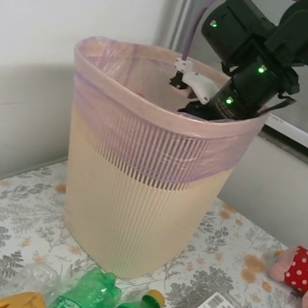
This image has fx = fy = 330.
The bin at column 141, row 177: nearer than 10 cm to the end effector's fingertips? (yes/no) no
